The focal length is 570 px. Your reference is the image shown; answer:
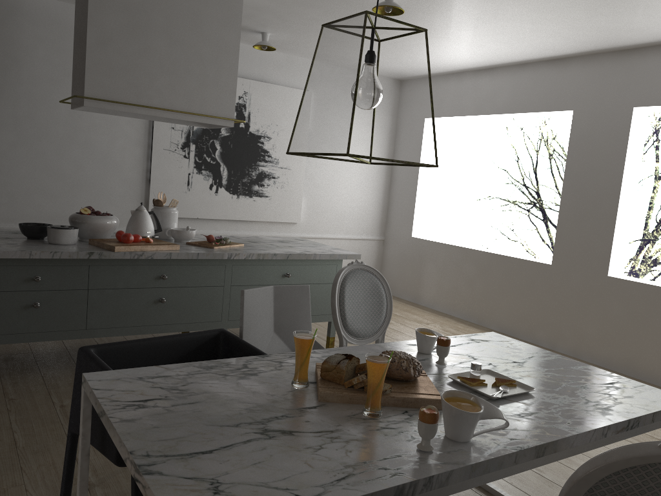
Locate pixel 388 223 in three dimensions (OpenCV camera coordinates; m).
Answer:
(0.66, -0.27, 6.50)

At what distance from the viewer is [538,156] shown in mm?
5344

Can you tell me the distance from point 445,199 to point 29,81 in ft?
13.6

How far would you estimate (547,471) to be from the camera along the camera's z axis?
258 centimetres

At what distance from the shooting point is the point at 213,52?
3528 mm

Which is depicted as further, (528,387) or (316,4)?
(316,4)

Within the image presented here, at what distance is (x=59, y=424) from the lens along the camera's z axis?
2.58 m

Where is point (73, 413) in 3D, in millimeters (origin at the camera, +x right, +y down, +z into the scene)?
(-855, 551, 1903)

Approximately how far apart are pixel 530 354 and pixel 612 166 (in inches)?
103

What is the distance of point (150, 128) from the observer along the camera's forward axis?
16.2 ft

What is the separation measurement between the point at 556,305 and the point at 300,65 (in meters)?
3.26

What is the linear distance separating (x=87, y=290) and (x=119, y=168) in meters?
2.05

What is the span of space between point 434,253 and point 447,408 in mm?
4535

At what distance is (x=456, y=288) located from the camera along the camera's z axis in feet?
18.5

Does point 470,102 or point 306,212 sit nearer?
point 470,102

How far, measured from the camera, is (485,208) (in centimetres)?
586

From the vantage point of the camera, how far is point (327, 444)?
1.36 meters

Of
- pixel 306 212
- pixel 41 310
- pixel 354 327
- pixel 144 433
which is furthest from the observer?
pixel 306 212

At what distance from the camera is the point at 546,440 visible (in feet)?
4.94

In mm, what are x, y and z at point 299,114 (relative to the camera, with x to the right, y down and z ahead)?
(-86, -375, 1610)

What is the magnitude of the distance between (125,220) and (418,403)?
393 cm

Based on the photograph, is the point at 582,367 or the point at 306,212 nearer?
the point at 582,367

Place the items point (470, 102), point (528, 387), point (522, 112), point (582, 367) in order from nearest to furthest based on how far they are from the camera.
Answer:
point (528, 387)
point (582, 367)
point (522, 112)
point (470, 102)
